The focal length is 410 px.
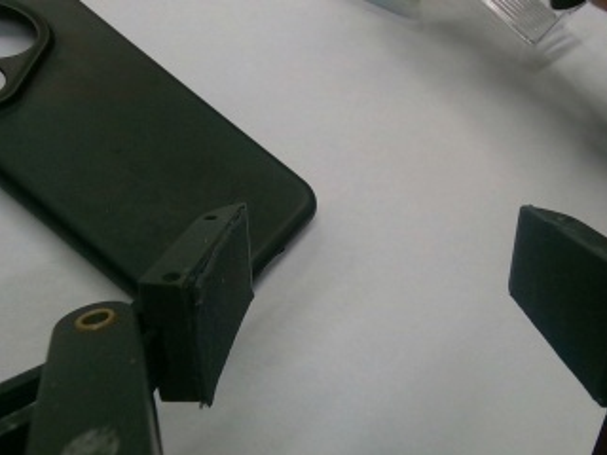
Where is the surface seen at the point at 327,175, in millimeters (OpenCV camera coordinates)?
(11, -24, 193)

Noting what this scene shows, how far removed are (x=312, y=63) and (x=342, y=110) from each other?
3.6 cm

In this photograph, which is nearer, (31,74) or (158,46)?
(31,74)

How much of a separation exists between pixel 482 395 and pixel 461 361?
15mm

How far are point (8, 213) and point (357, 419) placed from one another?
13.4cm

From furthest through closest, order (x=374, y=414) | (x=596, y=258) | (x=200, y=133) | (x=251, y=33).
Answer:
(x=251, y=33) > (x=200, y=133) > (x=374, y=414) > (x=596, y=258)

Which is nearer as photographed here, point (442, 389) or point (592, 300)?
point (592, 300)

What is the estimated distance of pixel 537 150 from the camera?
261 millimetres

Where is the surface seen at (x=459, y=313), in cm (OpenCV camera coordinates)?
(6.9, 3.8, 17.7)

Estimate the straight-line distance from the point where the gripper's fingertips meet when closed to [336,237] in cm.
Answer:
6.7

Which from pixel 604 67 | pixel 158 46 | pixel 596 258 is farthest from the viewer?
pixel 604 67

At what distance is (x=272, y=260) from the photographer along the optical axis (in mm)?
162

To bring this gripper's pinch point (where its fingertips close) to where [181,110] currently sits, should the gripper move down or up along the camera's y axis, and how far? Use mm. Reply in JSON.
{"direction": "up", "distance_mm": 49}

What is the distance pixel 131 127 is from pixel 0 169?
4.3 centimetres

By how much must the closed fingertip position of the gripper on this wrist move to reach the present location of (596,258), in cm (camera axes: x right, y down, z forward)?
(3.6, 0.4, -3.7)

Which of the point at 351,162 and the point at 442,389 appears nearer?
the point at 442,389

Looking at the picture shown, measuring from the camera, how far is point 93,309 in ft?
0.23

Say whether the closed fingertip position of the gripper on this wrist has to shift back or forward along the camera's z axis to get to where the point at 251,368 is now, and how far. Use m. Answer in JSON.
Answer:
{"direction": "forward", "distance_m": 0.030}

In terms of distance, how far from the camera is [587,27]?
399mm

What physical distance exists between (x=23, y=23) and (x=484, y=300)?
0.23 m

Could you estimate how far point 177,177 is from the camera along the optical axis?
0.16 metres

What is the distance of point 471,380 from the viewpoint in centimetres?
16.2

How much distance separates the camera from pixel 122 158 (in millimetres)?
153

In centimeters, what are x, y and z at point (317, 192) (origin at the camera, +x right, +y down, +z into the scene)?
(0.7, -1.6, 18.6)

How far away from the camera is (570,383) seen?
0.18 m

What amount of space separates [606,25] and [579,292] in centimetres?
49.7

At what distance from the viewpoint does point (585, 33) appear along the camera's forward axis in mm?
390
